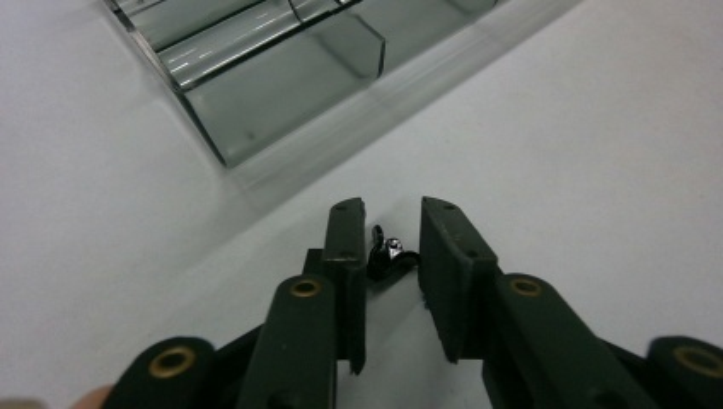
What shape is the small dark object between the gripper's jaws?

It is an irregular, curved shape with an end that sticks up.

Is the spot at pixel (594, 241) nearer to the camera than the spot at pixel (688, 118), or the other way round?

spot at pixel (594, 241)

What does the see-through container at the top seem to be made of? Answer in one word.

Plastic

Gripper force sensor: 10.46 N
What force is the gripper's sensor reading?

10.46 N

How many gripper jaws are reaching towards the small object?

There are two gripper jaws.

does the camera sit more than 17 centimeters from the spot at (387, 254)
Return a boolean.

false

